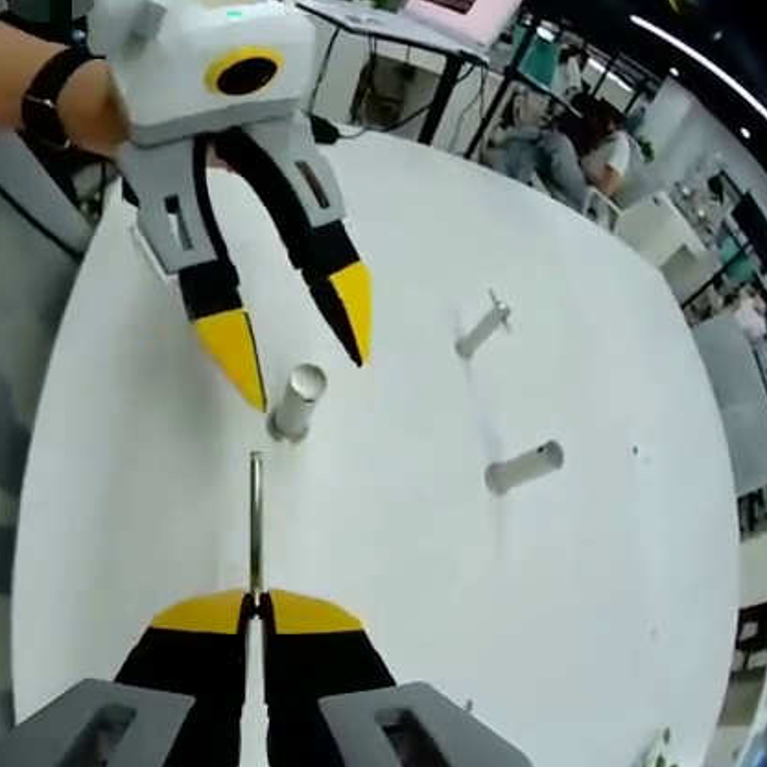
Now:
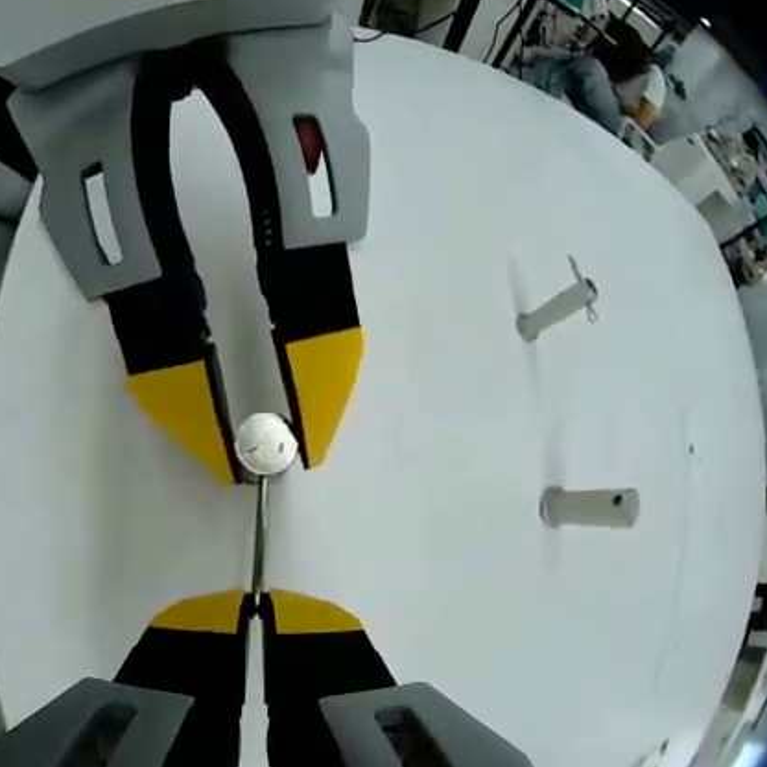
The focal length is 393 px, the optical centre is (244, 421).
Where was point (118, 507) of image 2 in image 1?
[157, 456]
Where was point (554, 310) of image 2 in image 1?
[481, 331]
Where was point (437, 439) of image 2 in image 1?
[394, 421]
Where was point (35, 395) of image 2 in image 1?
[97, 375]
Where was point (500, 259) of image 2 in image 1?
[443, 303]
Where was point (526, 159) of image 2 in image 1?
[473, 230]
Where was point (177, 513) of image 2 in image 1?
[203, 461]
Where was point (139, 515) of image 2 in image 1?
[173, 462]
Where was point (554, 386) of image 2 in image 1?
[489, 391]
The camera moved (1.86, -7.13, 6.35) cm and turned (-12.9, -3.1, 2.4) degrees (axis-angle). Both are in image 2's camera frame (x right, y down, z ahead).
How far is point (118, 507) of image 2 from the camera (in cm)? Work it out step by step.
Same point in image 1: (157, 456)
Lens distortion: small
Corrected for the turn = (157, 456) rotated by (12.9, 3.1, -2.4) degrees = (178, 370)
Parallax in y = 370 - 507 = -137 px
Pixels from centre = 370 - 421 = -51 px
Depth = (focal length × move down - pixels from centre × move ahead) / parallax = (393 × (-7.13) - (-51) × 6.35) / (-137) = (-2802.09 - (-323.85)) / (-137) = -2478.24 / (-137) = 18.1 cm
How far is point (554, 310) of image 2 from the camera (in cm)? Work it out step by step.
Same point in image 1: (481, 331)
Lens distortion: too large to triangulate
Depth ≈ 16.3 cm
